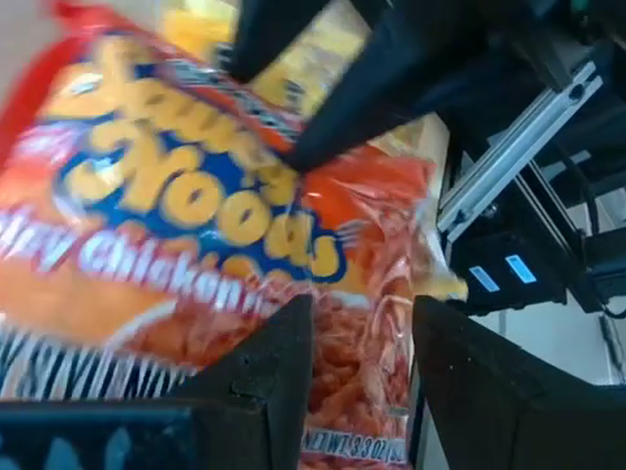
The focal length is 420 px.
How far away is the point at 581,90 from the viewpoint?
0.911ft

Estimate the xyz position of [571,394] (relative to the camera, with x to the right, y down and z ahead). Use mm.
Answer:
(36, 22, 57)

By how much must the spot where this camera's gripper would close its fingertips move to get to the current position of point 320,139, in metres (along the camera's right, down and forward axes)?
(-0.011, -0.050, 0.021)

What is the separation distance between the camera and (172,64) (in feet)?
0.418

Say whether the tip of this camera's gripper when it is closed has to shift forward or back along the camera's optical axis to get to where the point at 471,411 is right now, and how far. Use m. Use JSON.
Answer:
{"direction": "back", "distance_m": 0.037}

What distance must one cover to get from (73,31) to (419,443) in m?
0.213

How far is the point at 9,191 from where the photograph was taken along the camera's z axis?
0.327 ft

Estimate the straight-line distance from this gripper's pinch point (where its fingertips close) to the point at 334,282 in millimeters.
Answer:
25

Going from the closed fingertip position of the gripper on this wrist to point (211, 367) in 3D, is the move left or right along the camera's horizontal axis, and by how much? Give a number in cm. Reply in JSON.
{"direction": "left", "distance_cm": 3.0}

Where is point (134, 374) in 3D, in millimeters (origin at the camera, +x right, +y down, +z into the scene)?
(-42, 33, 99)

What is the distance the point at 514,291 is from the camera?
43.7 cm

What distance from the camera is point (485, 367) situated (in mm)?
67

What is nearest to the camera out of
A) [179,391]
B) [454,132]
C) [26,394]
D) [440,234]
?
[179,391]

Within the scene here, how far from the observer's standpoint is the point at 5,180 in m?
0.101

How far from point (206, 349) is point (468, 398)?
0.065 metres

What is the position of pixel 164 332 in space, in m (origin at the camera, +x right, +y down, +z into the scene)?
(-0.036, 0.024, 0.104)

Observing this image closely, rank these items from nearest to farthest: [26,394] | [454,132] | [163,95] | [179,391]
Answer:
1. [179,391]
2. [26,394]
3. [163,95]
4. [454,132]

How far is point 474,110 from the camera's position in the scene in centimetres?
32.5

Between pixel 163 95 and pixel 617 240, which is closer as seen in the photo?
pixel 163 95

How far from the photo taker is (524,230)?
38.5 centimetres

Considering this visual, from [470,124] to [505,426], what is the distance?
311 mm

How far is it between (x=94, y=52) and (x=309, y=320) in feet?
0.312

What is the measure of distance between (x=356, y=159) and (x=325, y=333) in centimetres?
6.3

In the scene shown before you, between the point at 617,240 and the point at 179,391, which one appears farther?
the point at 617,240

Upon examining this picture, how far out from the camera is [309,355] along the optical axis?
0.306 feet

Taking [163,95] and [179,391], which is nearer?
[179,391]
